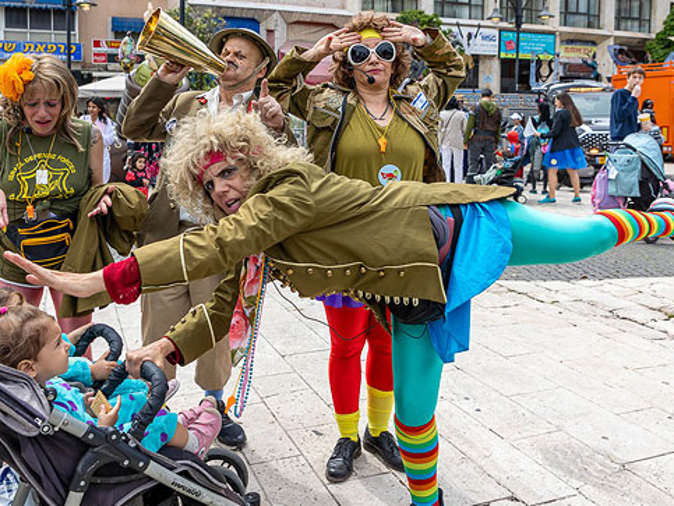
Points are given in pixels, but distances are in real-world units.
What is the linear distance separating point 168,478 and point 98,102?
34.3ft

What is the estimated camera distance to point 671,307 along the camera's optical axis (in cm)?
614

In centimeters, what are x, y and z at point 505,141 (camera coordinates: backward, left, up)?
(-1441, -319, 211)

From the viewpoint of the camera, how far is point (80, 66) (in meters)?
33.4

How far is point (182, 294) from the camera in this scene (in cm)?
357

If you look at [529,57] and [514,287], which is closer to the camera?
[514,287]

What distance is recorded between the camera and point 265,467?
134 inches

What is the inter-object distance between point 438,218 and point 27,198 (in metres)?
1.92

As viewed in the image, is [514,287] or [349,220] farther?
[514,287]

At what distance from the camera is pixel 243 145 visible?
240 centimetres

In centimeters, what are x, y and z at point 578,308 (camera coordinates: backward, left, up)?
(-617, -197, -46)

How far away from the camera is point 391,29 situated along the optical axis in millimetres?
3356

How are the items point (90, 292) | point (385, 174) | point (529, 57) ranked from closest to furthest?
point (90, 292) < point (385, 174) < point (529, 57)

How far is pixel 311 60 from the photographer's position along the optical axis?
3410 mm

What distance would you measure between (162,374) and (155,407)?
0.10m

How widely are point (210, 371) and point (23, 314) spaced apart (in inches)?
54.9

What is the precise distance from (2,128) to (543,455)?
286 cm

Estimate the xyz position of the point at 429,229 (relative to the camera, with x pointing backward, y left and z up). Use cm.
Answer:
(-242, -29, 8)

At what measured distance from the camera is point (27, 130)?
338cm

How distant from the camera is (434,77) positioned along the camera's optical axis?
3.67m

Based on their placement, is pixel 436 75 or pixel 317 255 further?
pixel 436 75

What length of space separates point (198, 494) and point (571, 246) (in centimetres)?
151

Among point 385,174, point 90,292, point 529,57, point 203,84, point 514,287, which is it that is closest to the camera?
point 90,292
